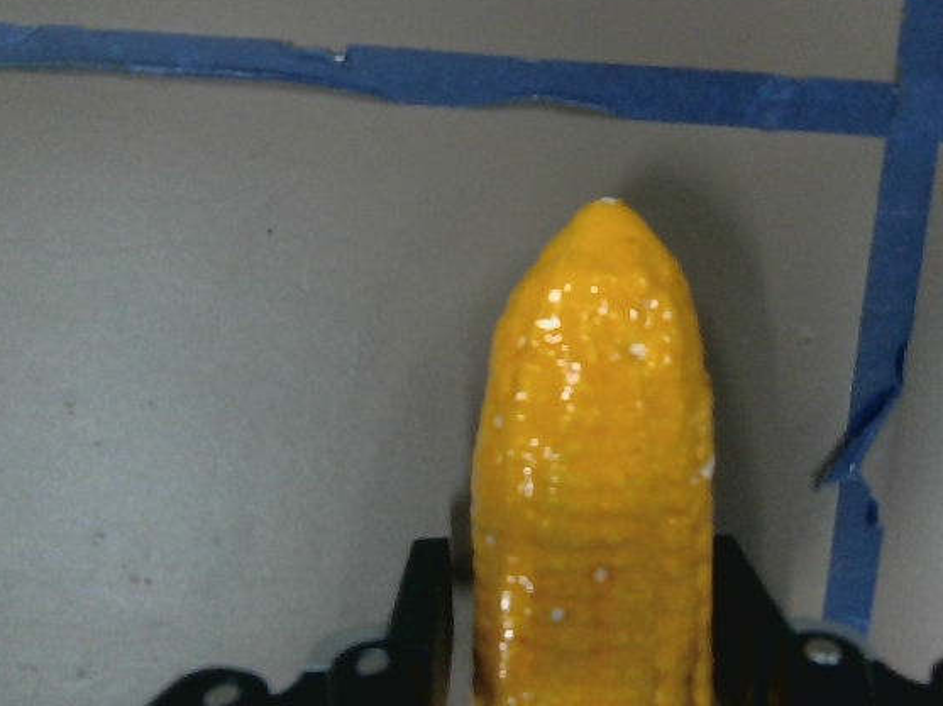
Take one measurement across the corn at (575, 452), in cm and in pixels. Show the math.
Actual size: about 3.9 cm
Opposite edges: (474, 452), (713, 452)
Apparent size = 713 - 474 = 239 px
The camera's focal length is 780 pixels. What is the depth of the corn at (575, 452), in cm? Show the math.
Distance = focal length * actual size / apparent size = 780 * 3.9 / 239 = 12.7 cm
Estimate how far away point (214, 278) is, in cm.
14.9
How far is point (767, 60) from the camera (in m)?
0.143
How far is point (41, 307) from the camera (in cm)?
14.9
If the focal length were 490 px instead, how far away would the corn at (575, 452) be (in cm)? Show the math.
Distance = focal length * actual size / apparent size = 490 * 3.9 / 239 = 8.0 cm
